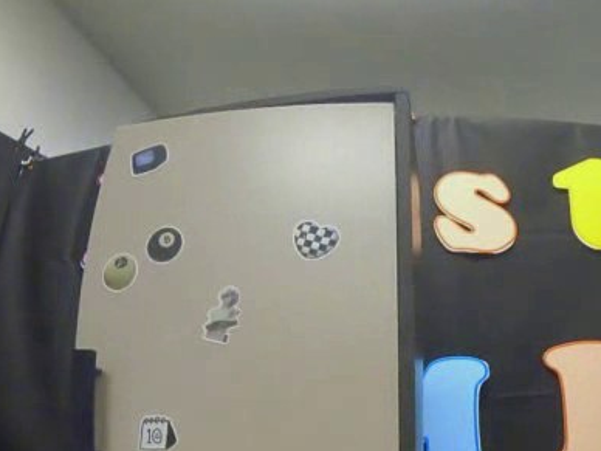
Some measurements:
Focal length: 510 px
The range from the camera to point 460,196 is 1083 mm.
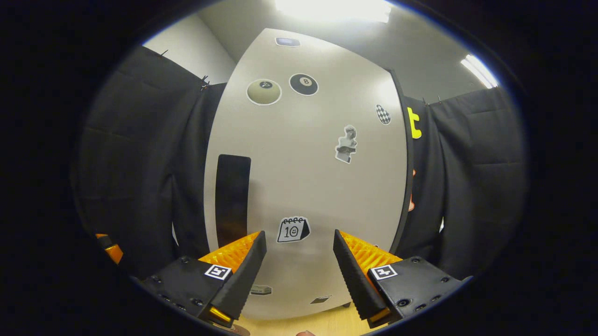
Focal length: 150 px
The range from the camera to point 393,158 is 236 mm.
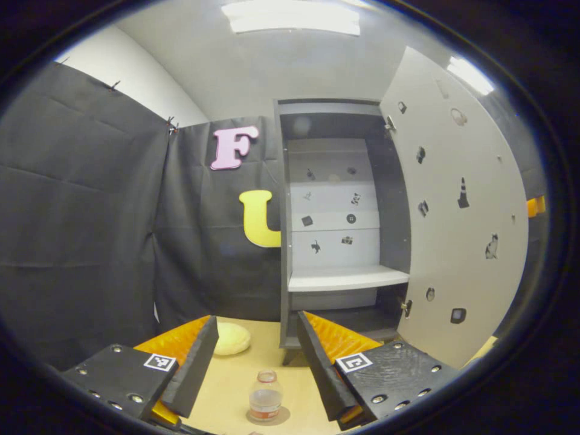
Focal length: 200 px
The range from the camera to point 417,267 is 392 mm.
